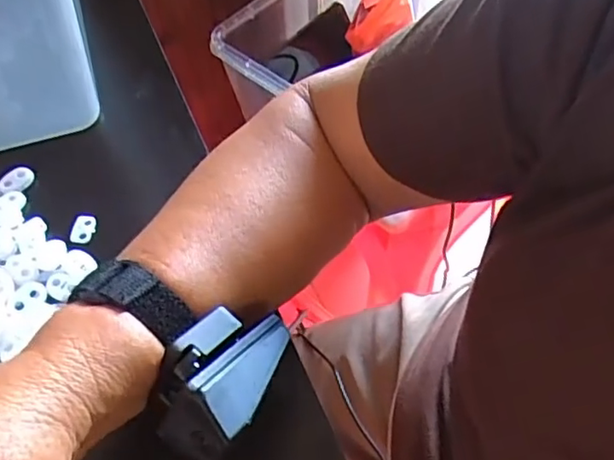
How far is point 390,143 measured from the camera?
30.0cm

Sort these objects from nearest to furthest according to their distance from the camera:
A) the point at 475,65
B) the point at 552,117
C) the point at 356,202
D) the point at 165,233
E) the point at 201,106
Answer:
the point at 552,117, the point at 475,65, the point at 165,233, the point at 356,202, the point at 201,106

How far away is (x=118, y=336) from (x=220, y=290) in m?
0.05

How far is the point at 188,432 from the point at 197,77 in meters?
0.82

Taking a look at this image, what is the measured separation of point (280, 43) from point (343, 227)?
1.710 feet

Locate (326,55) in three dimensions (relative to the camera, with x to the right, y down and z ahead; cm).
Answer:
(2.8, -26.1, 89.5)

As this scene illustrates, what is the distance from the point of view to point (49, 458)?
194 millimetres

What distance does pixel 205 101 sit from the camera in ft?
3.34

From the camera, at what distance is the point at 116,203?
1.459 feet

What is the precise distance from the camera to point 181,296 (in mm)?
254

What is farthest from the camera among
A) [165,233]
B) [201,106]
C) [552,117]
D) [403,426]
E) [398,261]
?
[201,106]

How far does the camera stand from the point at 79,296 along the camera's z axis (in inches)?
9.61

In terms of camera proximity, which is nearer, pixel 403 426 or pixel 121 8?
pixel 403 426

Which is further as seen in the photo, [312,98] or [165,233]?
[312,98]

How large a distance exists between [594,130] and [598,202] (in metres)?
0.03

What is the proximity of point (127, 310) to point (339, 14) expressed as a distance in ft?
2.21

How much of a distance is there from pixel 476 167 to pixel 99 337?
184 mm

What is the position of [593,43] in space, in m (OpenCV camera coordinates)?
(0.093, -0.061, 0.199)

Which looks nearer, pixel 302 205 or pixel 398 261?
pixel 302 205

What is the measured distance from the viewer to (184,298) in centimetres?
25.4

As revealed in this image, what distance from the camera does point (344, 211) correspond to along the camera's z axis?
321 millimetres

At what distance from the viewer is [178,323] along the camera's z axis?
0.25 m

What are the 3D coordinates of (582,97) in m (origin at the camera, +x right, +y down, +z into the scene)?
(0.092, -0.045, 0.205)
